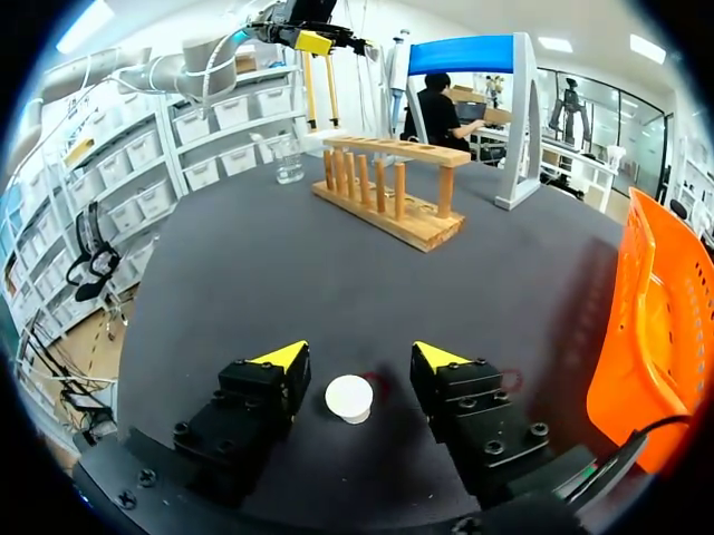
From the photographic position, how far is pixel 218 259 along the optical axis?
0.25 meters

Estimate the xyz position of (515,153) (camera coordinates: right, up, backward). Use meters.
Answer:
(0.201, 0.139, -0.235)

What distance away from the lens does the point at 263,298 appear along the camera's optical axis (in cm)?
18.6

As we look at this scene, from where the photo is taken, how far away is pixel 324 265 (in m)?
0.21

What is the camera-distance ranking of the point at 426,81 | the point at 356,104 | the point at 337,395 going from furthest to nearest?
the point at 356,104 → the point at 426,81 → the point at 337,395

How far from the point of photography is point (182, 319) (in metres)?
0.17

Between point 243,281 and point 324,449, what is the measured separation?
0.552 feet

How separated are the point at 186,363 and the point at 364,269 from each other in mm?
171

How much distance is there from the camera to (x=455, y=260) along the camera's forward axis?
0.20 meters

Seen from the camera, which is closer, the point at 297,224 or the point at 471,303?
the point at 471,303

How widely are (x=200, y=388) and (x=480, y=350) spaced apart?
18.8cm

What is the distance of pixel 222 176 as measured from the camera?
160.9 centimetres

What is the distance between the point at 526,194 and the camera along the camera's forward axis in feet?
0.94

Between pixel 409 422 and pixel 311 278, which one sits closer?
pixel 409 422

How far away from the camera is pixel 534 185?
0.31m

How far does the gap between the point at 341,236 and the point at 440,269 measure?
11.1 cm

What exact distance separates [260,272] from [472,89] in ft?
14.71

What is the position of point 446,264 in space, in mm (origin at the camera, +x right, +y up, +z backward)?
(74, -4, -196)

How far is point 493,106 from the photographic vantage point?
3.41m

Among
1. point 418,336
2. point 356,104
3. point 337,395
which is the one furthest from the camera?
point 356,104

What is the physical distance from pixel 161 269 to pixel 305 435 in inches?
11.97

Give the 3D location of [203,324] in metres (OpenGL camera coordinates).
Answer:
(-0.135, -0.055, -0.163)

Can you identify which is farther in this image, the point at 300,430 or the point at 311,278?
the point at 311,278
